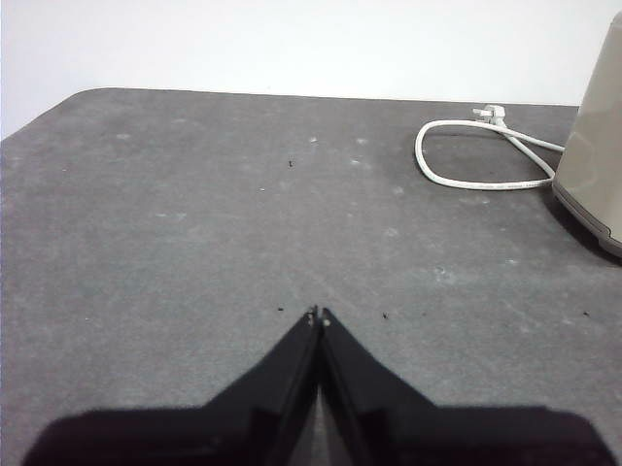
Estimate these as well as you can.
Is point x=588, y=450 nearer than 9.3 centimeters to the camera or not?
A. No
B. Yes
B
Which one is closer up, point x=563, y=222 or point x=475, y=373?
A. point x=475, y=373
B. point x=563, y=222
A
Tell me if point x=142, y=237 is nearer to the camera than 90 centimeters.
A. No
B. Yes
B
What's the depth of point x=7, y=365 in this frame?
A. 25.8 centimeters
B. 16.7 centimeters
A
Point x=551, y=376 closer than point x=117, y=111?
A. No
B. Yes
B
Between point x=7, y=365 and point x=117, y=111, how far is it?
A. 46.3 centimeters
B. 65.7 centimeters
A
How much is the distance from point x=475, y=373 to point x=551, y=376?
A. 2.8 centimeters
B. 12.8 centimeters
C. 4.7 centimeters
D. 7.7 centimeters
C
